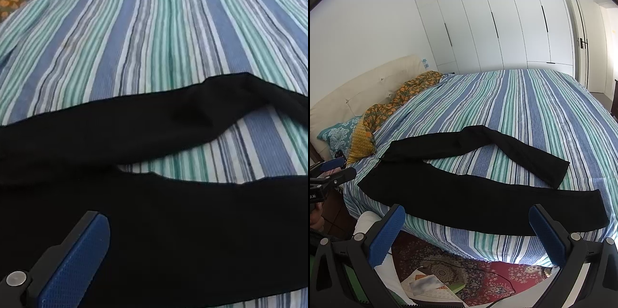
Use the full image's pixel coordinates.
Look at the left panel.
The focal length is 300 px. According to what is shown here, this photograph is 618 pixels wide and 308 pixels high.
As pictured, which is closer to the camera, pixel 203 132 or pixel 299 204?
pixel 299 204

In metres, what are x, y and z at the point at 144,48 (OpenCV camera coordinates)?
(-0.032, -0.273, 0.758)

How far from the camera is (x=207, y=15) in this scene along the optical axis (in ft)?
2.846

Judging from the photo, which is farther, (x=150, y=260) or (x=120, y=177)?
(x=120, y=177)

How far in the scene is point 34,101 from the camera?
2.186ft

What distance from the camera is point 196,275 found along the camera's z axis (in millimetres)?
348

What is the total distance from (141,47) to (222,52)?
21.9 cm

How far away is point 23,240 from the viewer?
16.14 inches

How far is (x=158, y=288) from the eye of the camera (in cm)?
34.4

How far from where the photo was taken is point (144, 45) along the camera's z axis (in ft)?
2.530

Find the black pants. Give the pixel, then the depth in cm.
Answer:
[216,225], 39.3 cm

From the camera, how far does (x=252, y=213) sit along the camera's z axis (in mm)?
395

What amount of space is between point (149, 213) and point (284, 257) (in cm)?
19.4

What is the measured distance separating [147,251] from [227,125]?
27.4cm

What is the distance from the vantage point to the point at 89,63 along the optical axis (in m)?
0.735

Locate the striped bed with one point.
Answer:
(197, 26)

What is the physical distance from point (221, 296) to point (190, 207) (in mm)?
137

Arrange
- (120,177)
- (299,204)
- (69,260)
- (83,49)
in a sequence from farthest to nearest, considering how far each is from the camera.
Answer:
1. (83,49)
2. (120,177)
3. (299,204)
4. (69,260)

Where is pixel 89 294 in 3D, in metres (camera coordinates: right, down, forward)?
(-0.090, 0.175, 0.347)
